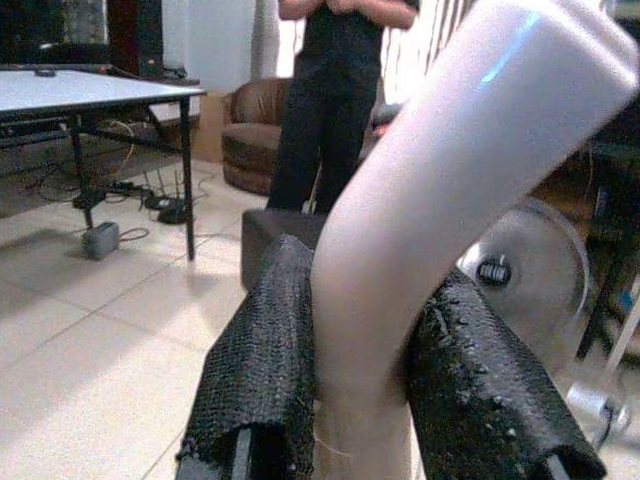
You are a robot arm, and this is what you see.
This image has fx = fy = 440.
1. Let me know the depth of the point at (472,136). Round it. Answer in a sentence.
The range from the camera to the point at (472,136) is 0.06 m.
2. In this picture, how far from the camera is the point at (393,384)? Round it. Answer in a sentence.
Judging by eye, the point at (393,384) is 0.08 m from the camera.
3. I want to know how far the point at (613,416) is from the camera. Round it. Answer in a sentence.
The photo places the point at (613,416) at a depth of 1.03 m.
